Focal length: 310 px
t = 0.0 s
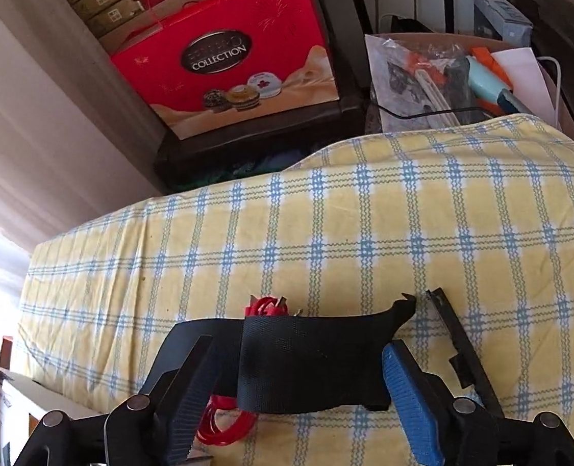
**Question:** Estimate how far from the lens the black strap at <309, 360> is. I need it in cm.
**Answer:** Approx. 11.2 cm.

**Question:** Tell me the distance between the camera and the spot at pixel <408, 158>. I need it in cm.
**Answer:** Approx. 19.1 cm.

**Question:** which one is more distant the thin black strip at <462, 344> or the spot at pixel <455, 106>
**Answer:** The spot at pixel <455, 106>.

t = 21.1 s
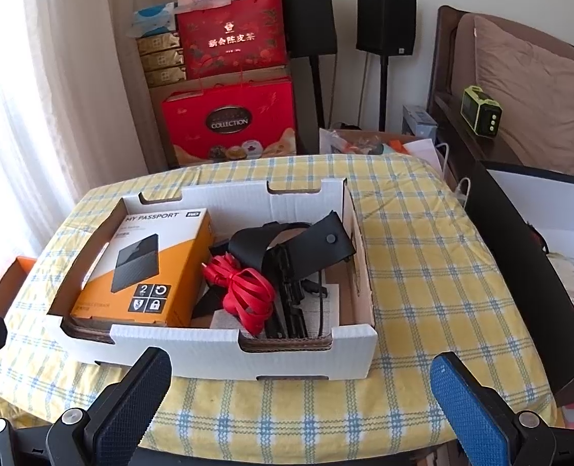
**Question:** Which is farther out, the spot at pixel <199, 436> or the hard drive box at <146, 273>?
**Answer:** The hard drive box at <146, 273>.

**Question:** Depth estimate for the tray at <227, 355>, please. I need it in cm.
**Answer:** Approx. 18.0 cm.

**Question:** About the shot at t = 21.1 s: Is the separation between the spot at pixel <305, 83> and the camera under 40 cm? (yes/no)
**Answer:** No.

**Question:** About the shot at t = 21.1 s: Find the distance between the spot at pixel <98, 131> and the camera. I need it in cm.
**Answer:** Approx. 55.4 cm.

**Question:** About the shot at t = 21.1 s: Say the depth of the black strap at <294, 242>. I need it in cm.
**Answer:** Approx. 26.9 cm.

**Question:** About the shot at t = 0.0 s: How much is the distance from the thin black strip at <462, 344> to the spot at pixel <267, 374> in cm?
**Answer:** Approx. 9.6 cm.

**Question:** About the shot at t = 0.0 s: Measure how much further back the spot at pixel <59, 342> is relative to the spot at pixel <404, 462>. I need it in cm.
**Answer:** Approx. 11.0 cm.

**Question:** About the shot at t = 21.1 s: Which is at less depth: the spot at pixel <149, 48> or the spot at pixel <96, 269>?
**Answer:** The spot at pixel <96, 269>.

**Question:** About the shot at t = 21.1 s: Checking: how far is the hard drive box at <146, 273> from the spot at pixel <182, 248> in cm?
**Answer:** Approx. 4.0 cm.

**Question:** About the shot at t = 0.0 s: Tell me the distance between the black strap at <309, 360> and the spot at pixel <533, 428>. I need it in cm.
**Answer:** Approx. 8.4 cm.

